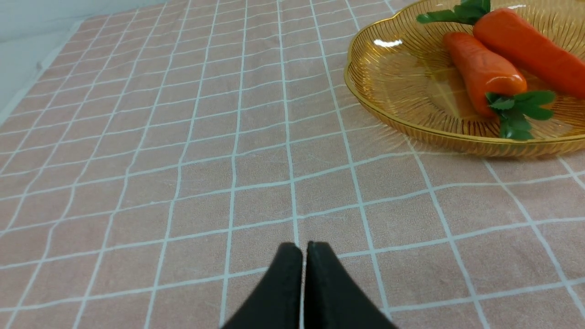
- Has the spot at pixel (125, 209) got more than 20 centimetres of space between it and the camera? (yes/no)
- Yes
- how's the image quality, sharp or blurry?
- fairly sharp, slightly soft
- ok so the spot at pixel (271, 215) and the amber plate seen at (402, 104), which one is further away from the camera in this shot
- The amber plate seen at (402, 104)
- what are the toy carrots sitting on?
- They're on the amber see-through plate.
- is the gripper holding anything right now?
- No, there's nothing in the gripper.
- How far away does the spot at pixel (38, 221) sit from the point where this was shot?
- 33.1 centimetres
